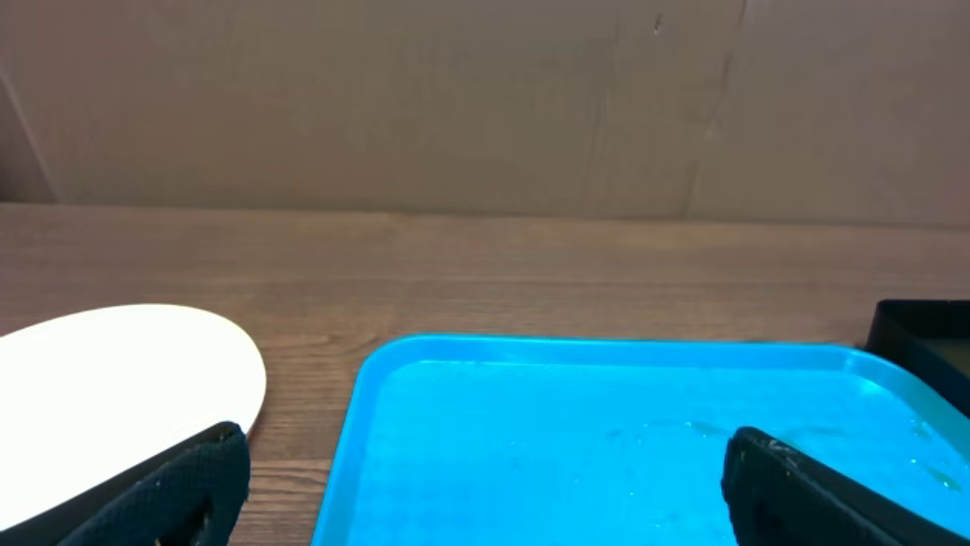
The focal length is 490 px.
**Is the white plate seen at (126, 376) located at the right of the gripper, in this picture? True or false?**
false

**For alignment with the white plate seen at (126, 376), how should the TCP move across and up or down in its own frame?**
24.2 cm to the left, then 13.3 cm down

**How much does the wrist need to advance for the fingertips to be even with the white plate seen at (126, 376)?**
19.2 cm

